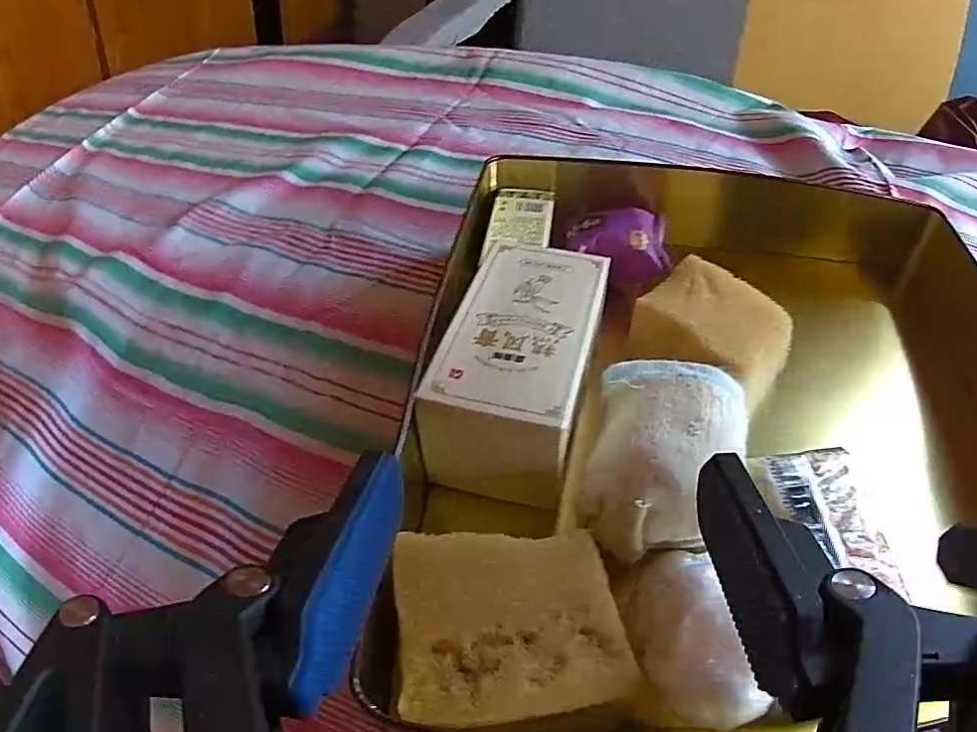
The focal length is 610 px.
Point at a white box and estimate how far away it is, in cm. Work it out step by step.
Pixel: (499, 391)
Endpoints: (435, 352), (580, 385)
Size in pixels = √((580 − 435)² + (385 − 352)²) = 149 px
Actual size ≈ 5.3 cm
Distance = focal length × actual size / size in pixels = 610 × 5.3 / 149 = 21.7 cm
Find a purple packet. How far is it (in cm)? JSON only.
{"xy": [626, 238], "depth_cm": 30.7}
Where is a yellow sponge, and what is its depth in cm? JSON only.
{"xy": [698, 315], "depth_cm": 26.2}
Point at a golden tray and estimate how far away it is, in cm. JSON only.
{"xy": [912, 368], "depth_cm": 29.2}
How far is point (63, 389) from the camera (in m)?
0.242
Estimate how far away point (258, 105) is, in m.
0.485
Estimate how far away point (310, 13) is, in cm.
110.8
